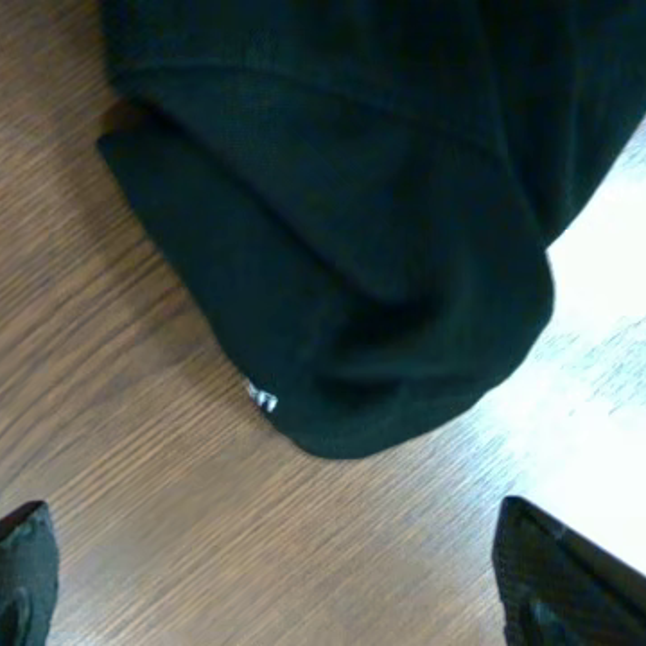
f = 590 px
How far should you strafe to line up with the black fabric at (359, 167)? Maybe 2.2cm to the right.
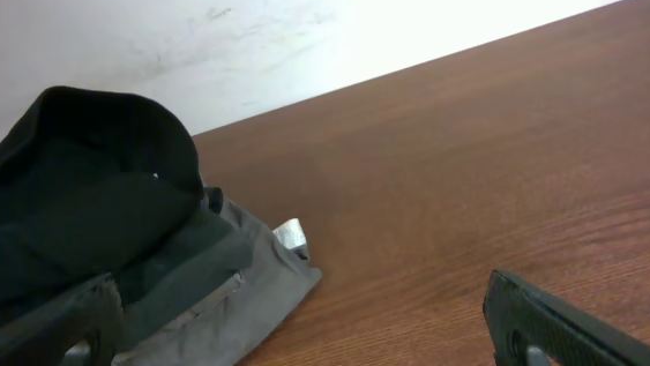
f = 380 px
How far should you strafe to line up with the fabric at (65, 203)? Maybe 14.0cm to the left.
